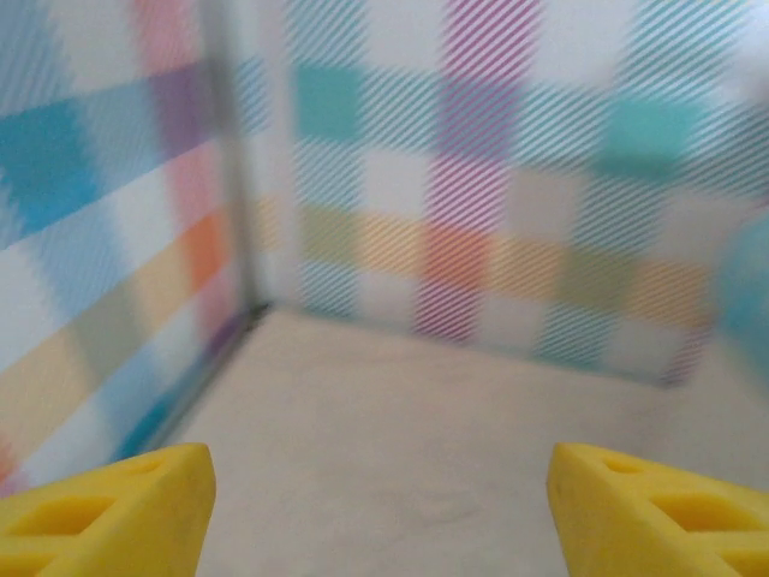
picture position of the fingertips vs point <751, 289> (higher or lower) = lower
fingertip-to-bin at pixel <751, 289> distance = 296 millimetres
